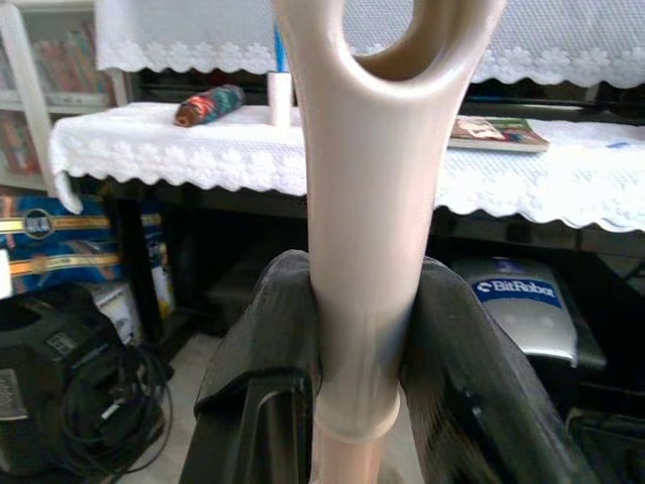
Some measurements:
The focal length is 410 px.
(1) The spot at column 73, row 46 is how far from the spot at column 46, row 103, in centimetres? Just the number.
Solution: 19.7
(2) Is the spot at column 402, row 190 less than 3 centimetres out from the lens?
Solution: nope
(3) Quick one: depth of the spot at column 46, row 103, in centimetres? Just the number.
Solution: 123.2
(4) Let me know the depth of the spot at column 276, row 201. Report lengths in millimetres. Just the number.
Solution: 703
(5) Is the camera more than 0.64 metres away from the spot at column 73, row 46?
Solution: yep
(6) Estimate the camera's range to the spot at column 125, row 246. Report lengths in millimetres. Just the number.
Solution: 964
